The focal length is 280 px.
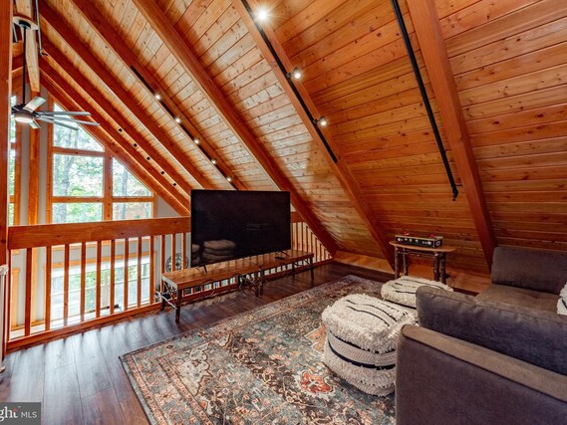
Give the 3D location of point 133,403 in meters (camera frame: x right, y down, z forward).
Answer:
(-0.92, 1.17, 1.73)

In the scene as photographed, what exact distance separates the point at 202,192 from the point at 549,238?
3826mm

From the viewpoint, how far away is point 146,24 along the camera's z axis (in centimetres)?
306

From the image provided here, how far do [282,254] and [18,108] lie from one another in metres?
3.63

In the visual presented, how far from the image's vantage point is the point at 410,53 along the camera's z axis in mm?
2080

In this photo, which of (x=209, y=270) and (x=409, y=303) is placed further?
(x=209, y=270)

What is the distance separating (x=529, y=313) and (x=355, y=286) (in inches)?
118

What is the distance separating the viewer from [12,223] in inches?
230

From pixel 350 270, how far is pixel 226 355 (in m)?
3.07

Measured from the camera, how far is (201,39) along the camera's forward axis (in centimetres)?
296

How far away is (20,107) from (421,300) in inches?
172

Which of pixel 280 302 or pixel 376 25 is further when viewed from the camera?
pixel 280 302

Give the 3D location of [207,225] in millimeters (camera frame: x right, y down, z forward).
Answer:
(-826, 143, 3075)

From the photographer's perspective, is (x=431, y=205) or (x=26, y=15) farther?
(x=431, y=205)

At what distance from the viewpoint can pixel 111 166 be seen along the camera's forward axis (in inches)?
276

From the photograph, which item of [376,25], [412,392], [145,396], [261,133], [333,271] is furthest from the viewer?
[333,271]

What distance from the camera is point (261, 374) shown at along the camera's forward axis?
1.97 m

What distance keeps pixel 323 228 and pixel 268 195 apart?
1883mm

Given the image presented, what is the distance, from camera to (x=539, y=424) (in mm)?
854

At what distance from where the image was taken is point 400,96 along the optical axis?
2515 millimetres

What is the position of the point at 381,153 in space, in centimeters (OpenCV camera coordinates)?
(111, -66, 312)

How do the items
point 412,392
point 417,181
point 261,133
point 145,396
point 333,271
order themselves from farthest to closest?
point 333,271
point 261,133
point 417,181
point 145,396
point 412,392

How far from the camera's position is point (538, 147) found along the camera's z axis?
2.28 meters
